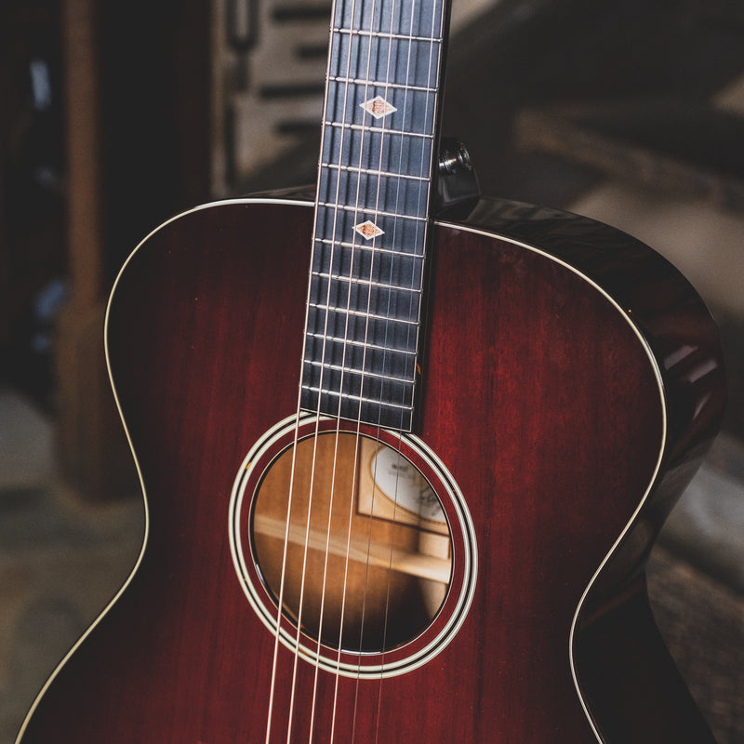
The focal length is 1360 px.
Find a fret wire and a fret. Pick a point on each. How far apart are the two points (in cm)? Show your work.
Fret wire: pixel (361, 313), depth ≈ 67.0 cm
Fret: pixel (362, 358), depth ≈ 67.5 cm
Gap in the image plane ≈ 2.2 cm
Depth gap = 67.5 - 67.0 = 0.5 cm
Total distance = √(gap in the image plane² + depth gap²) = √(2.2² + 0.5²) = 2.3 cm
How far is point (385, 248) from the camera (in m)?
0.65
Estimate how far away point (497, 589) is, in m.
0.66
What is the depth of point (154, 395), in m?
0.73
